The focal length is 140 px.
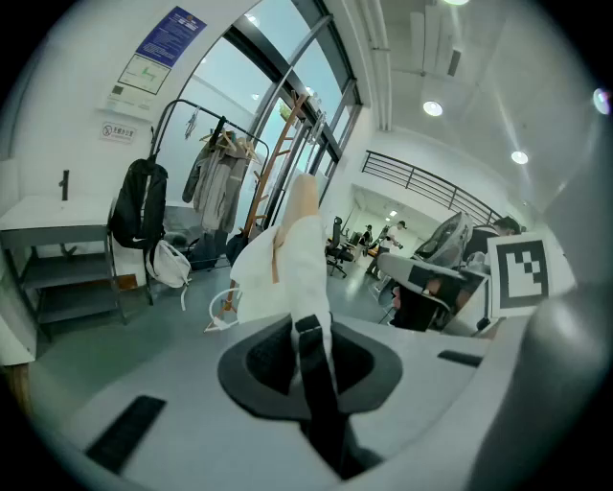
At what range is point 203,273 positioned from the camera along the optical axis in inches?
55.02

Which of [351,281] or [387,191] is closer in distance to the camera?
[351,281]

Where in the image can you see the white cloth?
[292, 259]

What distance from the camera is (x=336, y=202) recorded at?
4.045 metres

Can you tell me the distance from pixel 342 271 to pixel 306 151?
259.7cm

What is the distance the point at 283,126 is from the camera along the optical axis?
5.577 ft

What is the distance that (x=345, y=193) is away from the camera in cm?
431.8

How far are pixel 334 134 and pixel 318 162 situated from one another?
96.2 centimetres

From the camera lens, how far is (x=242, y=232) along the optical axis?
0.810 m

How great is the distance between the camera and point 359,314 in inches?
83.55

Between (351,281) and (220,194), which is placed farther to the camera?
(351,281)

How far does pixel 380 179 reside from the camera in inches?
164.08

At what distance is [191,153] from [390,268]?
1.669 metres

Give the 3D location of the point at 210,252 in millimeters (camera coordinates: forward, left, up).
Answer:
(1464, 1074, -112)

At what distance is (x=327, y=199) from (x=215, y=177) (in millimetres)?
3172

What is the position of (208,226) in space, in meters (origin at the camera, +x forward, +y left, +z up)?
(1.124, 0.847, 0.140)

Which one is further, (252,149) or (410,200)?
(410,200)

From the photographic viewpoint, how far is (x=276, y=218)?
8.442 ft
